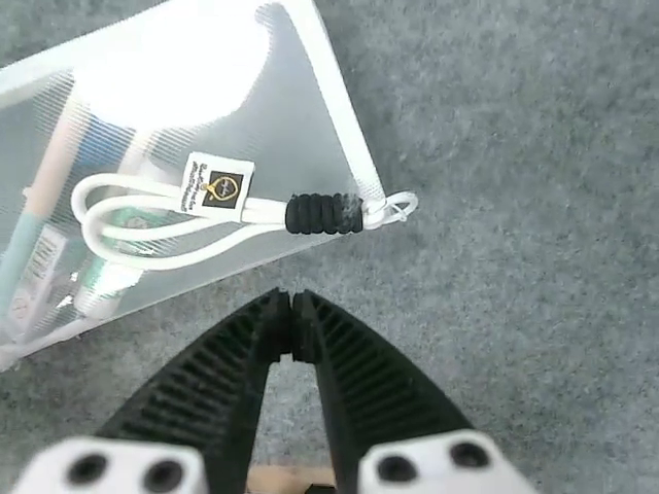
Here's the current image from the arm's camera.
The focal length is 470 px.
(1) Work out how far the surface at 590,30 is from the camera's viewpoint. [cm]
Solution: 21.2 centimeters
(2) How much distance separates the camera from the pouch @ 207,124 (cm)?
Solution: 21.5 centimeters
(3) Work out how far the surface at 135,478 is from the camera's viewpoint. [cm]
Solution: 7.1 centimeters
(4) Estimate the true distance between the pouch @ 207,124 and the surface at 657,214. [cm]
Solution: 21.7 centimeters
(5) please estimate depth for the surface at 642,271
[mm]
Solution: 229 millimeters
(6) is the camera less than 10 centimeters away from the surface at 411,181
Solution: No
